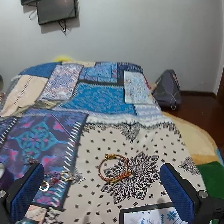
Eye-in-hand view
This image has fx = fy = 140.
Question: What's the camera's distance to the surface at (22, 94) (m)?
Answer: It's 0.567 m away.

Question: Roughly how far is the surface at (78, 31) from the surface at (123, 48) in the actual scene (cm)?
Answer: It's about 48.8 cm.

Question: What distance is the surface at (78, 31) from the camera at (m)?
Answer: I'd estimate 1.202 m.

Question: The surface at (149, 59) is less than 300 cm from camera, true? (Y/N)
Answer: Y.

